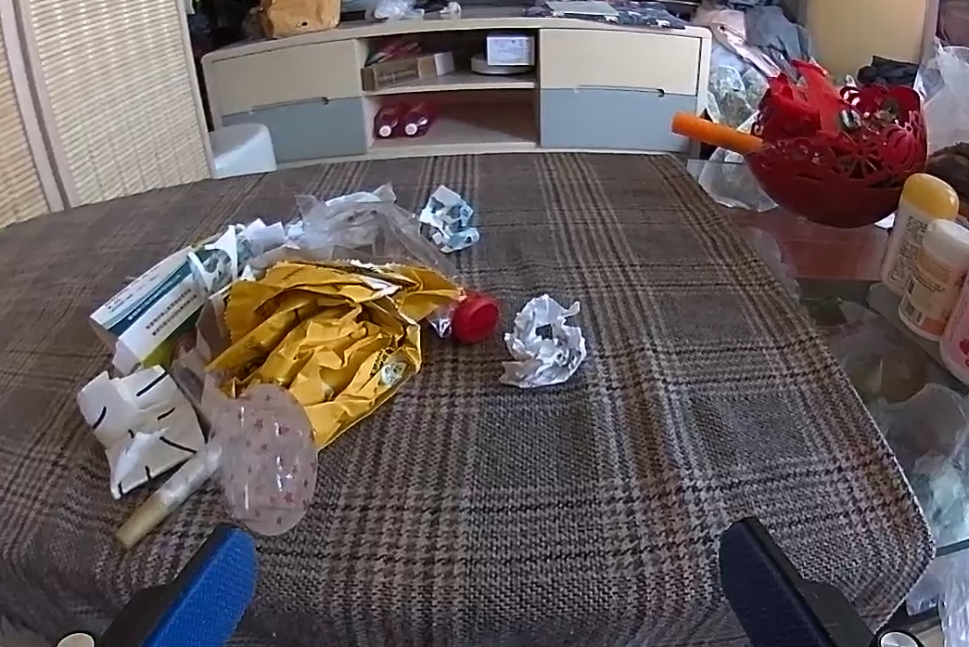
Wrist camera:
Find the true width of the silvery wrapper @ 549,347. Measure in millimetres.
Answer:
45 mm
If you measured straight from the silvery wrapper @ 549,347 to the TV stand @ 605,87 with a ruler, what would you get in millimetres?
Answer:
1407 mm
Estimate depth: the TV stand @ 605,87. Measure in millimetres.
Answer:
1439 mm
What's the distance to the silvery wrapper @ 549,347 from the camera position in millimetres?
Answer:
310 mm
